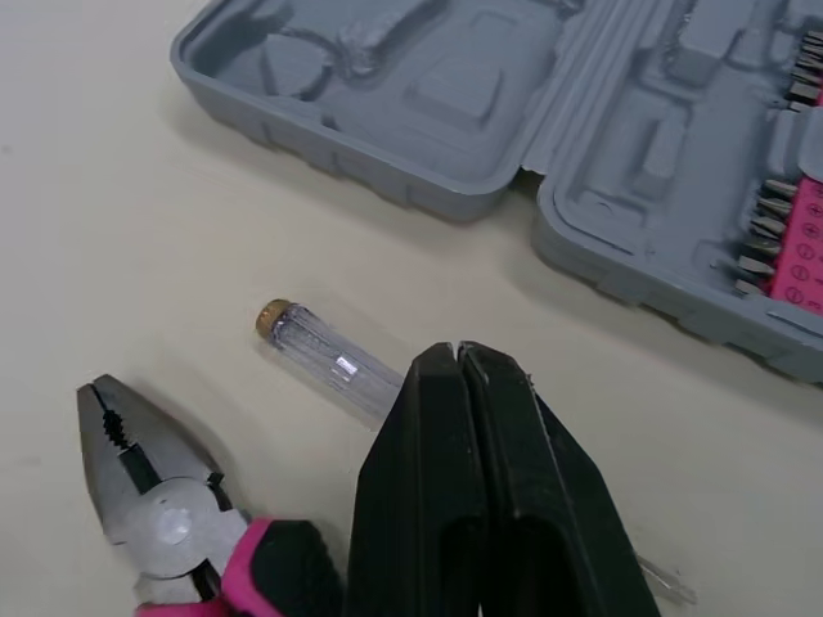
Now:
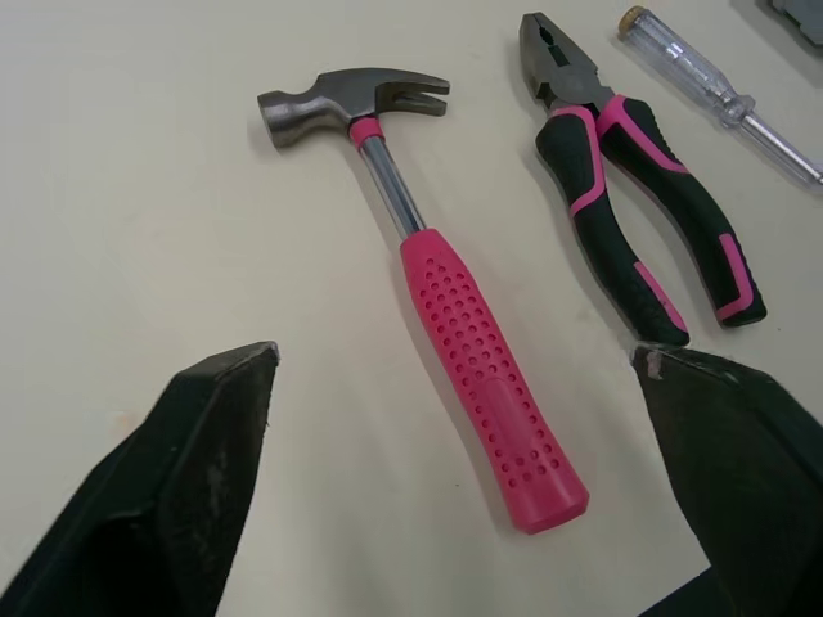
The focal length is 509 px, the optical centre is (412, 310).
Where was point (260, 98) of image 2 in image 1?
out of view
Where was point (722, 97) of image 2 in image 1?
hidden
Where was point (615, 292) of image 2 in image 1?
out of view
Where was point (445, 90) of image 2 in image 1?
out of view
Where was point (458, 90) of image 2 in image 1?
out of view
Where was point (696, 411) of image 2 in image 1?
on the gripper
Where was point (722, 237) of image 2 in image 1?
out of view
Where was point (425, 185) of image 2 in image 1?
out of view
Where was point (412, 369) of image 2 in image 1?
out of view
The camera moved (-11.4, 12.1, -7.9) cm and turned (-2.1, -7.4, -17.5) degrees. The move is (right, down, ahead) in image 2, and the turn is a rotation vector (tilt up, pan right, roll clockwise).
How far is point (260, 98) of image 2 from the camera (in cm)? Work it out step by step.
In image 1: out of view, so can't triangulate
Depth by eye ~ 19.4 cm
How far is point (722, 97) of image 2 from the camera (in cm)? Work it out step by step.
In image 1: hidden, so can't triangulate
Depth by eye ~ 21.3 cm
